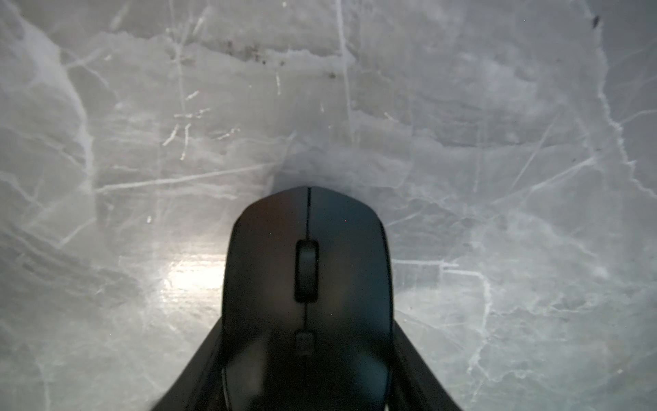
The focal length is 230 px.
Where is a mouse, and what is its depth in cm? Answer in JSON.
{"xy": [309, 321], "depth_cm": 6.8}
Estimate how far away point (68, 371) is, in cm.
10.9
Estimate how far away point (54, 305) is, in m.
0.100
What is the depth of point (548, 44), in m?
0.088
